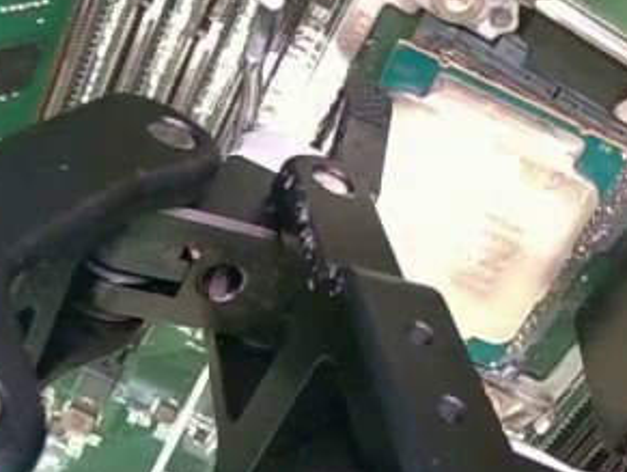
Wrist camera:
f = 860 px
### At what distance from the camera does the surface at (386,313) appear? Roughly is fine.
86 mm

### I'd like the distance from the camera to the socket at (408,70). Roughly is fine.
144 mm

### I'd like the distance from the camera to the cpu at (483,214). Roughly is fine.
149 mm

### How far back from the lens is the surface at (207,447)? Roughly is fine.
202 mm

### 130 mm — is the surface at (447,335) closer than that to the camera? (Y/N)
Y

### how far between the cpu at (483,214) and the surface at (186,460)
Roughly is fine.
99 mm

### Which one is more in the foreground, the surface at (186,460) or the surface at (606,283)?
The surface at (606,283)

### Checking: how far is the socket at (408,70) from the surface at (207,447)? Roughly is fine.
104 mm

